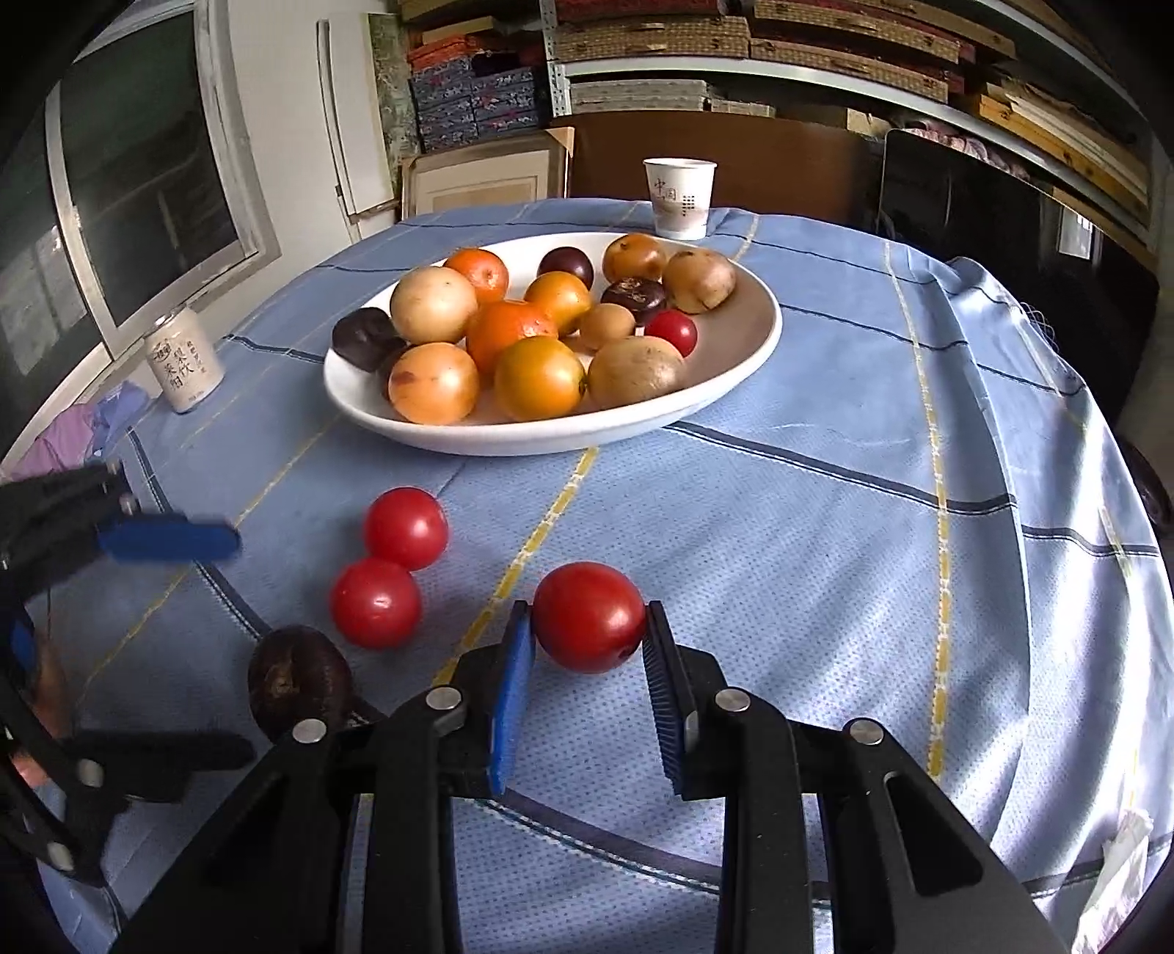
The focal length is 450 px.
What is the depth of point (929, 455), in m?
0.177
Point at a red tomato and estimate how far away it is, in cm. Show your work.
Position in the image: (588, 610)
Endpoints: (532, 617), (644, 617)
Span in the image = 644 − 532 = 112 px
Actual span ≈ 2.9 cm
Distance from the camera = focal length × actual span / span in the image = 450 × 2.9 / 112 = 11.7 cm
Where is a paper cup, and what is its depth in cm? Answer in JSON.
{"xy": [679, 183], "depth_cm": 34.9}
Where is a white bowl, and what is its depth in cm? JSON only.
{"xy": [739, 332], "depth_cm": 22.3}
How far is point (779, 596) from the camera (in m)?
0.142
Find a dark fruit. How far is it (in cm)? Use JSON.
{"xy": [299, 677], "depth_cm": 11.0}
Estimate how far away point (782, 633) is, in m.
0.134
